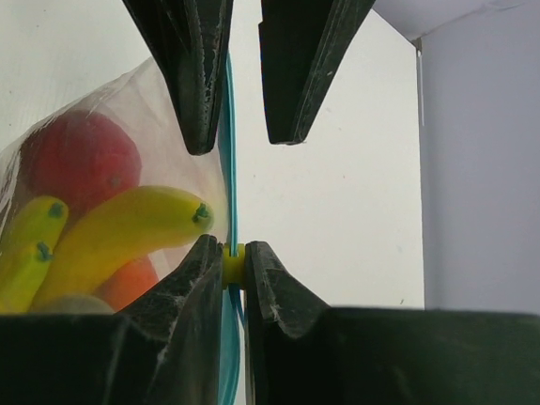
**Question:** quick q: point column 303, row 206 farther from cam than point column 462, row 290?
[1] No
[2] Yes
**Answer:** 1

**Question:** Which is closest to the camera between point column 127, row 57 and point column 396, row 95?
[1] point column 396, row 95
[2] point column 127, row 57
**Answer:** 2

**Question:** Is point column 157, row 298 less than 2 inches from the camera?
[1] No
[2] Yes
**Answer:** 1

